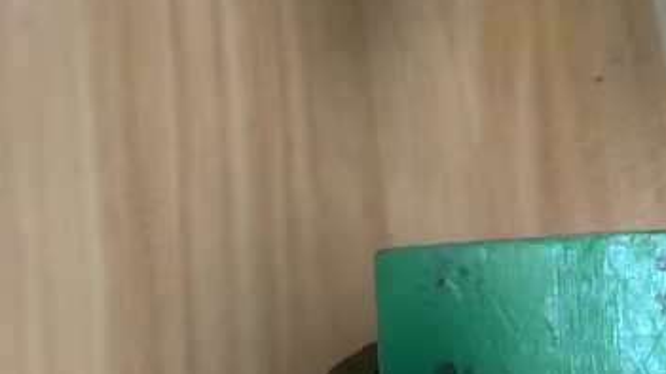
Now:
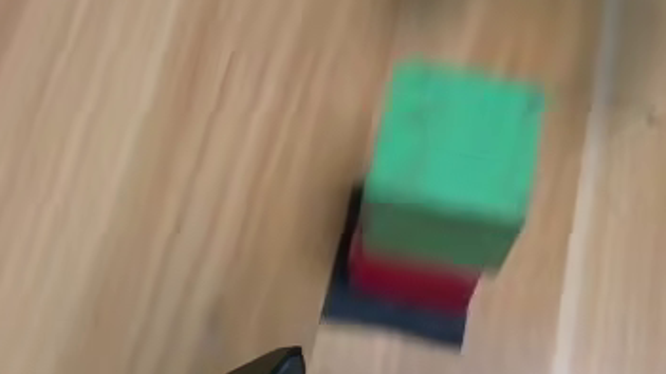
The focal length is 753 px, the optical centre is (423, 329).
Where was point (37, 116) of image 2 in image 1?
out of view
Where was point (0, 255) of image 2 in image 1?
out of view
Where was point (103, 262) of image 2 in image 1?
out of view
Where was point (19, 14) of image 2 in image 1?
out of view
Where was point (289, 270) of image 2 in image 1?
out of view
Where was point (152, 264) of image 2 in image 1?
out of view
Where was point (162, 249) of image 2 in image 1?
out of view
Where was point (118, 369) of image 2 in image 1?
out of view
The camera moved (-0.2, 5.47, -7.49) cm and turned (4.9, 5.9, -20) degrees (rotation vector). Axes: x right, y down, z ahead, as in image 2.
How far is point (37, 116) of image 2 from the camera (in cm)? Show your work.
In image 1: out of view, so can't triangulate
Depth by eye ≈ 26.4 cm
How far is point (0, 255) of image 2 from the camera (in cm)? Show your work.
In image 1: out of view, so can't triangulate
Depth by eye ≈ 24.8 cm
